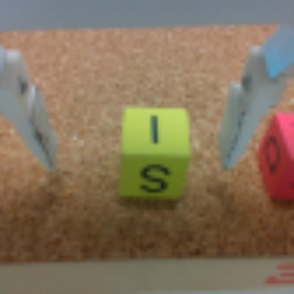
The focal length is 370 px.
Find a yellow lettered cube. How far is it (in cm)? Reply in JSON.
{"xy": [155, 148], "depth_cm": 17.3}
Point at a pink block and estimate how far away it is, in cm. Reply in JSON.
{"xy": [274, 152], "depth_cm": 20.0}
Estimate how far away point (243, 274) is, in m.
0.195
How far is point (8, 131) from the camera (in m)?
0.224
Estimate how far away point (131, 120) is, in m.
0.183
